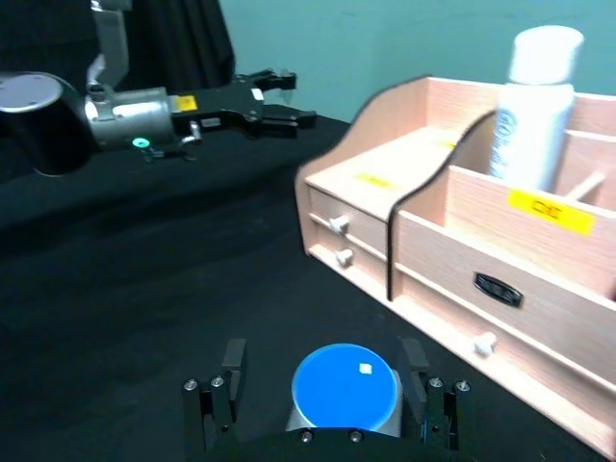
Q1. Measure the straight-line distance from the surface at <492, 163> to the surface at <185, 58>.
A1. Just about 88.5 cm.

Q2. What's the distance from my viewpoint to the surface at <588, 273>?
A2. Somewhere near 23.3 cm.

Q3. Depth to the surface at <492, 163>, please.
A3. Roughly 27.2 cm from the viewpoint.

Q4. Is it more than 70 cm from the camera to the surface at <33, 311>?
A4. No.

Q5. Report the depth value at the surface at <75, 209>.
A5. 54.7 cm, roughly.

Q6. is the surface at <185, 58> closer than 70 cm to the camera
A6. No.

